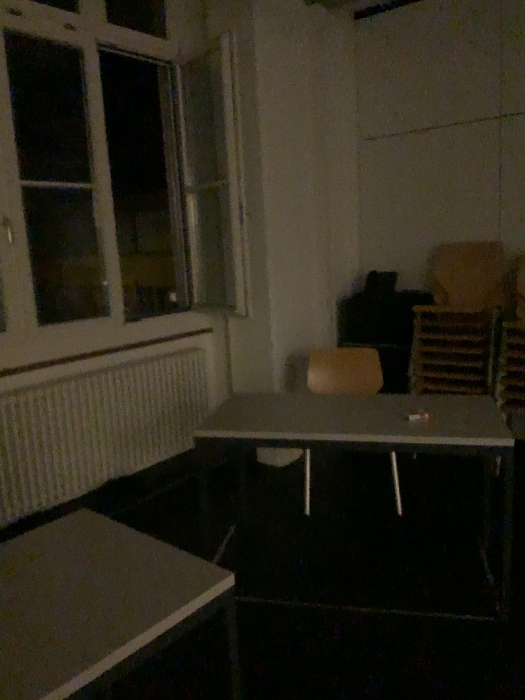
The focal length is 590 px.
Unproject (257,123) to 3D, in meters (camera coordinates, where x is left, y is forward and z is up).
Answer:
(0.03, 3.45, 1.28)

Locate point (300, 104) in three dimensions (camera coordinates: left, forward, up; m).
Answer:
(-0.25, 3.80, 1.54)

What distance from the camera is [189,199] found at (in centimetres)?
376

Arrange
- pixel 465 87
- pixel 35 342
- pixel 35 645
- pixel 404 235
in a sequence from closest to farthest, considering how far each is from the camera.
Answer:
pixel 35 645 → pixel 35 342 → pixel 465 87 → pixel 404 235

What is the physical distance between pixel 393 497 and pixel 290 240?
68.8 inches

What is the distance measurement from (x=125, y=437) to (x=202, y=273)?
1.15 metres

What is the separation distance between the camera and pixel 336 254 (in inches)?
169

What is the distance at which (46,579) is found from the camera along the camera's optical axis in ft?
4.38

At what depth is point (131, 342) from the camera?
3500 mm

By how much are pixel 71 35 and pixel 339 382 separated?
236 cm

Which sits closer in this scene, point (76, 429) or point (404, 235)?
point (76, 429)

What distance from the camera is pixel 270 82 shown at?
11.6ft

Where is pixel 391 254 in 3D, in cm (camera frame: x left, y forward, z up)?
(-94, 427, 64)

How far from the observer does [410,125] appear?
4.03 metres

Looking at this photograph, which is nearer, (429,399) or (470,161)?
(429,399)

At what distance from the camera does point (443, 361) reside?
3.58 metres

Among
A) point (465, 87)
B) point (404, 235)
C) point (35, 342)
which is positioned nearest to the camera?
point (35, 342)

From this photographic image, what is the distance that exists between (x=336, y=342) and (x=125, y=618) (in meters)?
3.21

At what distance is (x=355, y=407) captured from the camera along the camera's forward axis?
2742mm

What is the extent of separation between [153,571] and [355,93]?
150 inches

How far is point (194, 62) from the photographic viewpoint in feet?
12.0

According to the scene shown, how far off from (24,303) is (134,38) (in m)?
1.68

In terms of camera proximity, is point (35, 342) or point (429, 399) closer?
point (429, 399)
